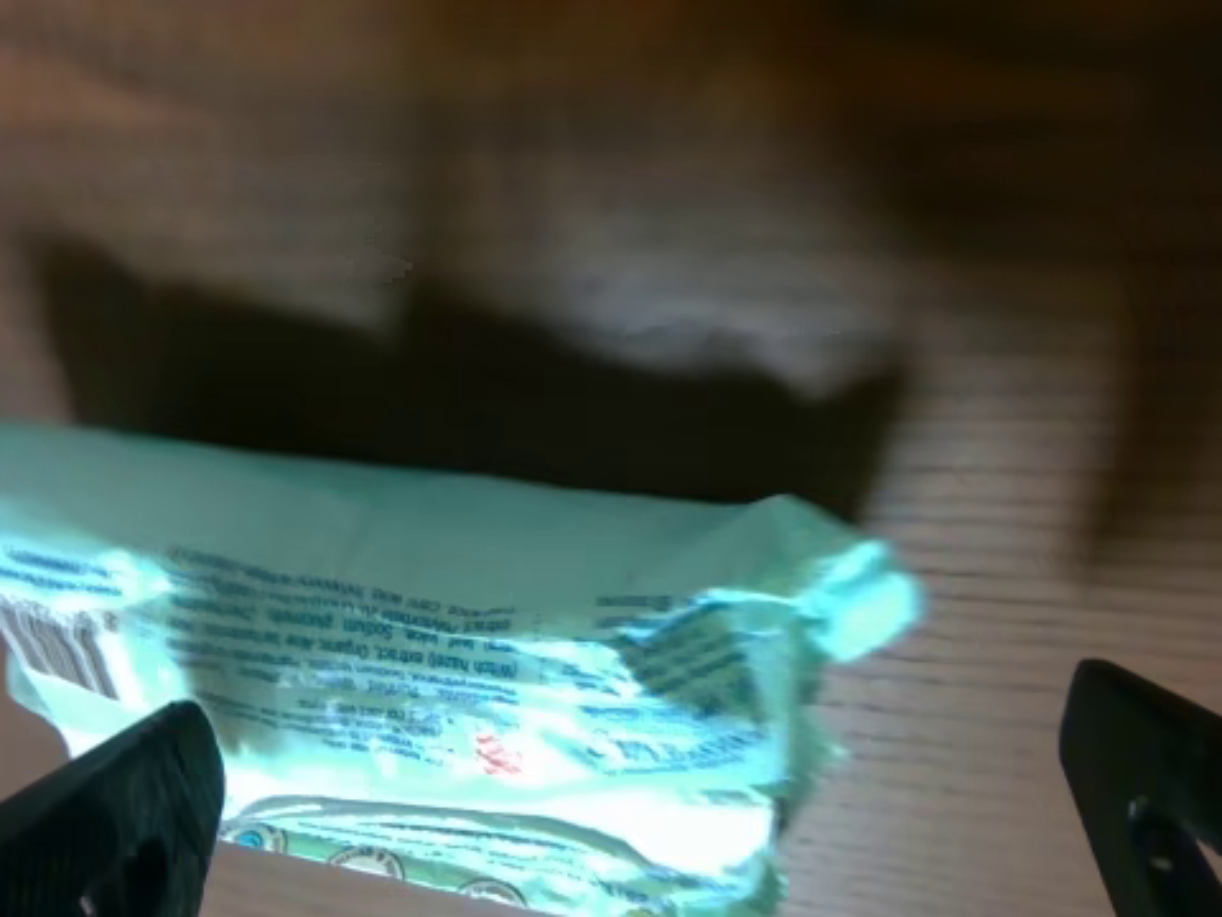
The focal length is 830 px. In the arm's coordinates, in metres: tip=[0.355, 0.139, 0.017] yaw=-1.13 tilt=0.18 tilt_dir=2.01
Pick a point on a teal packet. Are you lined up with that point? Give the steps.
Teal packet: pixel (500, 663)
Going straight down, the gripper lands at: (617, 758)
Error right in the picture ≈ -0.013 m
Error up in the picture ≈ 0.013 m
Picture right, in the arm's axes = (cos(yaw), sin(yaw)) = (cos(-1.13), sin(-1.13)) = (0.427, -0.904)
Picture up, in the arm's axes = (-sin(yaw), cos(yaw)) = (0.904, 0.427)
Move = error right · picture right + error up · picture up = -0.013 · (0.427, -0.904) + 0.013 · (0.904, 0.427) = (0.006, 0.017) m
New position = tip + move = (0.355, 0.139) + (0.006, 0.017) = (0.361, 0.156) m
Distance to move = √(0.006² + 0.017²) = 0.018 m
Lined up (within 0.02 m)? 0.018 < 0.02, so yes
